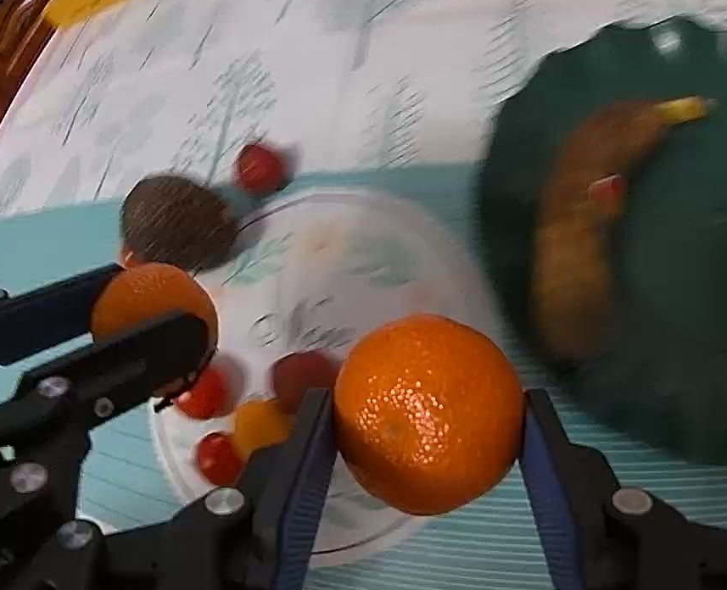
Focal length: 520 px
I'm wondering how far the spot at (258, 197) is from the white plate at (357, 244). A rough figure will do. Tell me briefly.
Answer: The distance is about 0.08 m.
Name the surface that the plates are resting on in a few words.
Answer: A table with a patterned covering
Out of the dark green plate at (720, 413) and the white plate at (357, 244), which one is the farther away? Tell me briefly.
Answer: I'd go with the white plate.
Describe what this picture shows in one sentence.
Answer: Black gripper jaws hold an orange citrus fruit above a table with a white plate of small fruits, a browned banana on a dark green plate, and a second gripper holding another orange fruit on the left.
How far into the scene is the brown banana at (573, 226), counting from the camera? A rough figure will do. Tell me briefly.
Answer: It's about 0.20 m away.
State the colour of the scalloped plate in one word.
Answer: Green
